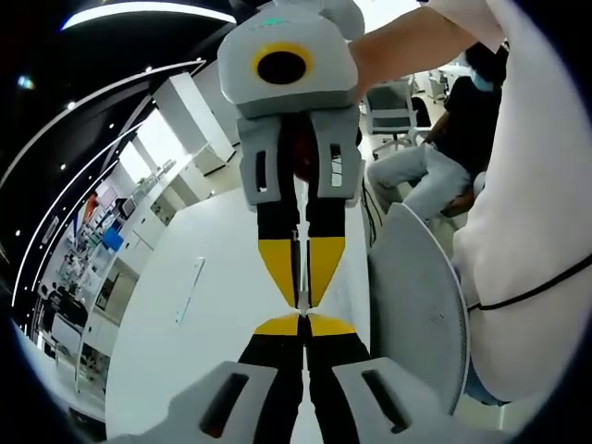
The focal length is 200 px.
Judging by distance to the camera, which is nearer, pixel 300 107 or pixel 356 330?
pixel 300 107

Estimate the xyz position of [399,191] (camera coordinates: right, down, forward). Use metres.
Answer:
(0.589, -0.180, 1.063)

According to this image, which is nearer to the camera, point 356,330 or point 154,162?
point 356,330

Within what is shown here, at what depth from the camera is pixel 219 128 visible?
13.641ft

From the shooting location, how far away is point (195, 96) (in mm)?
3407

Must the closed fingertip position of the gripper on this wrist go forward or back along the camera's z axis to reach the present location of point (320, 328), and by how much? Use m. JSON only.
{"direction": "back", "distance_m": 0.039}

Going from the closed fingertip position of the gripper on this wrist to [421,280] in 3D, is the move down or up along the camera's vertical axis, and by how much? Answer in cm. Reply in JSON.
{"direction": "down", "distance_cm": 4.1}

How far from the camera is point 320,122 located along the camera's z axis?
0.380 ft

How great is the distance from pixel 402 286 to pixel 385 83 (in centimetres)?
173.4

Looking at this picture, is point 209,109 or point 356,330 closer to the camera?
point 356,330

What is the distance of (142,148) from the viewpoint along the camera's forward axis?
4.163 metres

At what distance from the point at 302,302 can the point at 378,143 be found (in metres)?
2.532

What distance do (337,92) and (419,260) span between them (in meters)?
0.274

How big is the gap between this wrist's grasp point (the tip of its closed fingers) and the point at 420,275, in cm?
23.4

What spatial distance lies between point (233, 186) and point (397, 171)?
8.933 feet

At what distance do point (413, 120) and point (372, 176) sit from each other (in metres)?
1.012

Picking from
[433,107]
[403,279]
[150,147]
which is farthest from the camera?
[150,147]

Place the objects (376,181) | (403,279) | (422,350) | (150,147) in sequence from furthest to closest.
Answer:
(150,147)
(376,181)
(403,279)
(422,350)

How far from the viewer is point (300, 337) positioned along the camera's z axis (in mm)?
81

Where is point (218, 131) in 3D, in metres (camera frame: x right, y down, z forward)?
(-2.016, -2.203, 4.129)

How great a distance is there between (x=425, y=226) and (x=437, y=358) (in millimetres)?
201

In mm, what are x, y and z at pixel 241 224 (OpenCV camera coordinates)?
(-230, 10, 738)

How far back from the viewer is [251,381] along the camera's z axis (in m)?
0.048

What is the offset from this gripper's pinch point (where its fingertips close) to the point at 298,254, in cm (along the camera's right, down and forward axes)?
(0.1, -2.9, 0.2)

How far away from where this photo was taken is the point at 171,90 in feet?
9.336

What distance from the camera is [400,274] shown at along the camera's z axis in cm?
30.9

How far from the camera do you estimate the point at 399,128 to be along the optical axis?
154.1 cm
